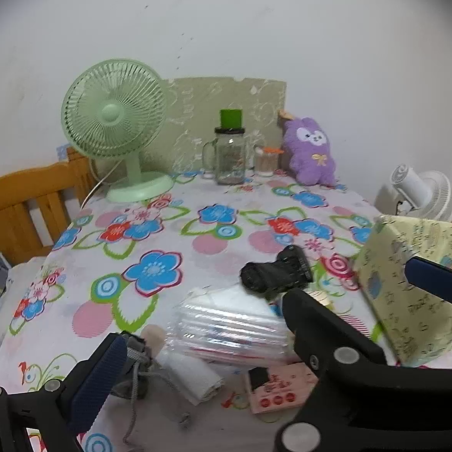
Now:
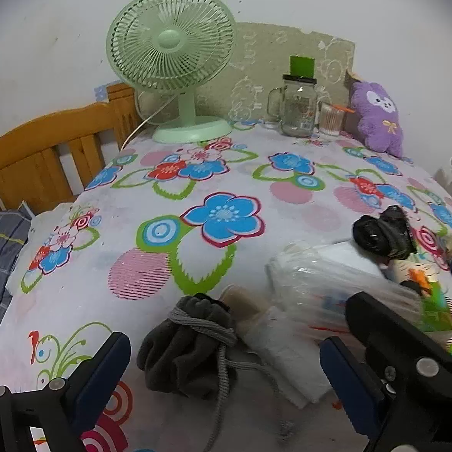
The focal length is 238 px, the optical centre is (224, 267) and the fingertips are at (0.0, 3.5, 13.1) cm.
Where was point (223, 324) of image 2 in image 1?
[137, 349]
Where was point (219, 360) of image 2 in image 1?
[134, 371]
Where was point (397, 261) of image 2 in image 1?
[282, 294]
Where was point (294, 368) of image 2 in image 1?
[186, 377]
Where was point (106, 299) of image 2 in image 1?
[71, 338]
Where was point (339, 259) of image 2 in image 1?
[224, 300]
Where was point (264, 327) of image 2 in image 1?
[167, 351]
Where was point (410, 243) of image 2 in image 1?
[304, 276]
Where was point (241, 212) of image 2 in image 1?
[166, 267]
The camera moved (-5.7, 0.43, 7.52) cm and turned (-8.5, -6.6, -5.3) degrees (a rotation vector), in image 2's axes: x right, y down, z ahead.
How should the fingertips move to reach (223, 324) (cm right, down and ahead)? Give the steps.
In image 1: (137, 349)
Lens distortion: too large to triangulate
Estimated depth: about 12.4 cm
Right of the camera = (x - centre x) * depth / focal length = (223 - 224) * 12.4 / 238 = -0.1 cm
Down from the camera = (y - centre y) * depth / focal length = (324 - 267) * 12.4 / 238 = 3.0 cm
From the fingertips = (right, down, depth) - fingertips = (-0.1, 3.0, 12.4) - (0.0, 3.5, 13.1) = (-0.1, -0.5, -0.7) cm
Between the fingers? yes
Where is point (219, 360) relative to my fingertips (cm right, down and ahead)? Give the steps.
In image 1: (134, 371)
Lens distortion: too large to triangulate
Estimated depth: about 11.5 cm
Right of the camera: about -0.2 cm
Down from the camera: about 4.7 cm
From the fingertips = (right, down, depth) - fingertips = (-0.2, 4.7, 11.5) - (0.0, 3.5, 13.1) = (-0.2, 1.2, -1.6) cm
Between the fingers? yes
